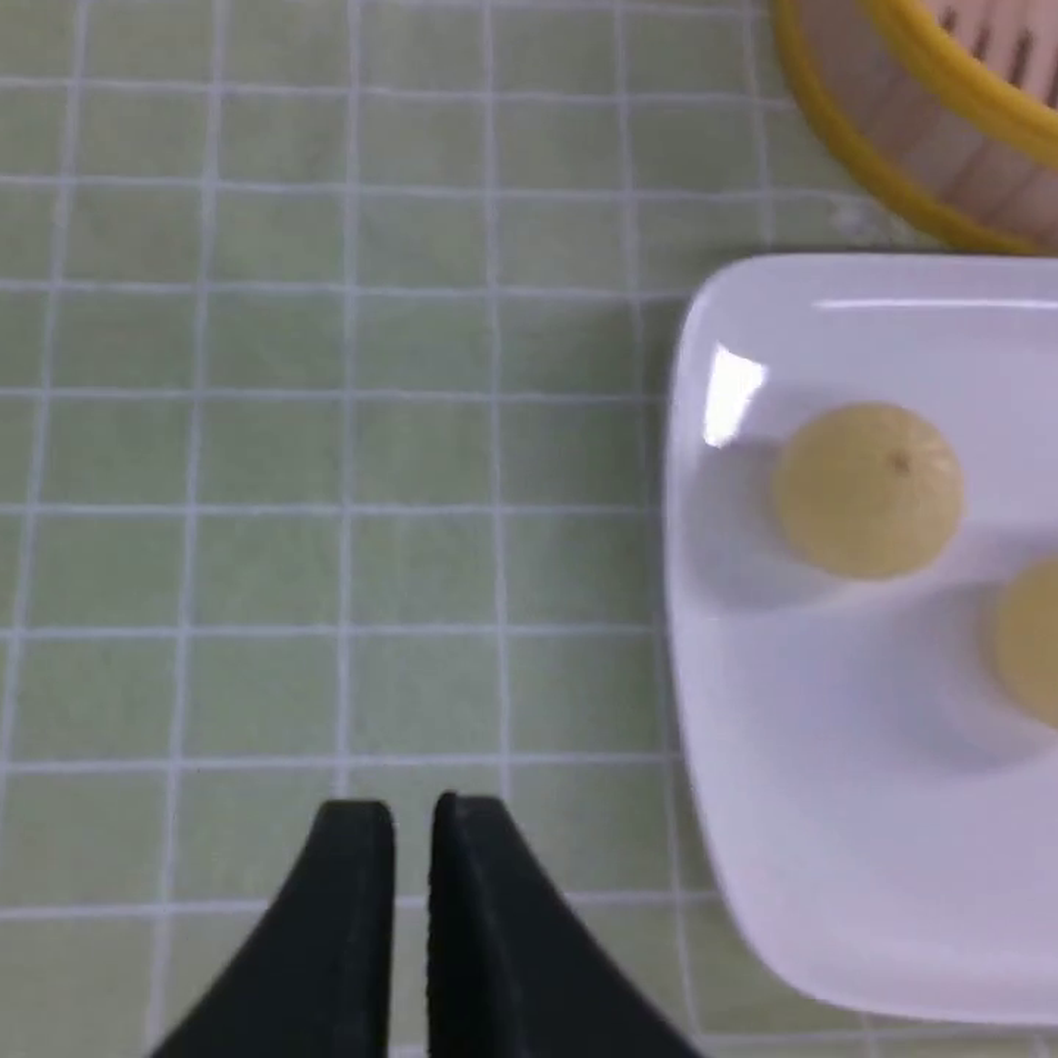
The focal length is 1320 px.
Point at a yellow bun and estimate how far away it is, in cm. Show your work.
Pixel: (866, 491)
Opposite edges: (866, 401), (866, 579)
Span in the image = 579 - 401 = 178 px
True span ≈ 5.5 cm
Distance from the camera = focal length * true span / span in the image = 1320 * 5.5 / 178 = 40.8 cm
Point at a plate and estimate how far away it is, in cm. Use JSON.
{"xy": [880, 911], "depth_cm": 37.7}
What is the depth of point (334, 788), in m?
0.382
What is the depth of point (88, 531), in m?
0.404
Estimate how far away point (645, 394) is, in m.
0.433
